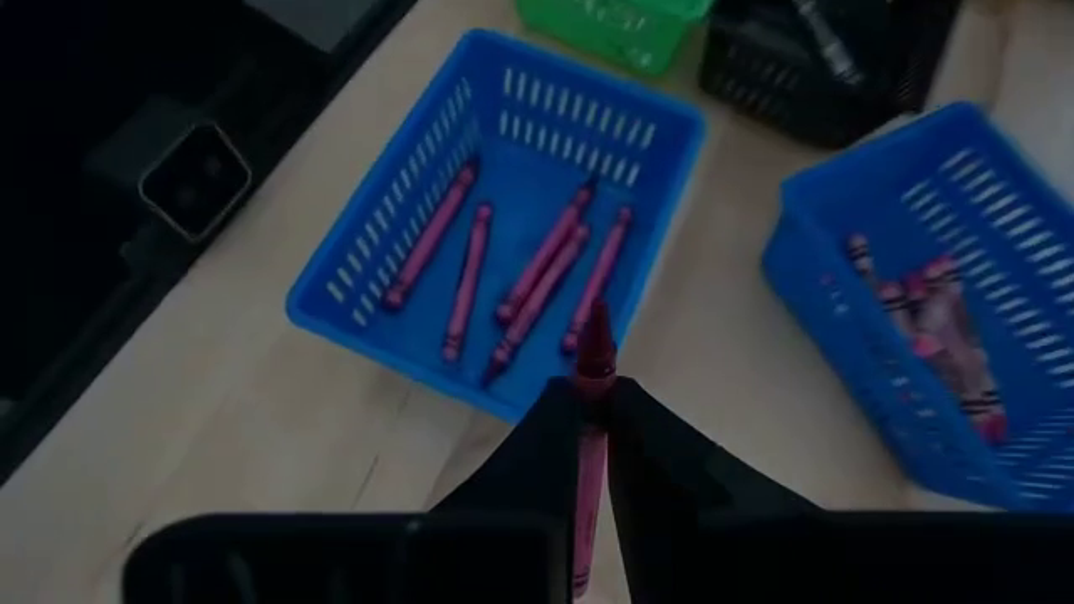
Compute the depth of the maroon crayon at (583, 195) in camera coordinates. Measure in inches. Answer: It's 11 in away.
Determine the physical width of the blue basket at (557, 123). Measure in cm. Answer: I'd put it at 11 cm.
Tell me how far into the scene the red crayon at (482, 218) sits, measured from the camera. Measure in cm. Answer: The red crayon at (482, 218) sits about 26 cm away.
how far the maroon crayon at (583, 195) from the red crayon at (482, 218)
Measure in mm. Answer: That's roughly 51 mm.
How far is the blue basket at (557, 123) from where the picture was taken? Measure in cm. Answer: 26 cm from the camera.
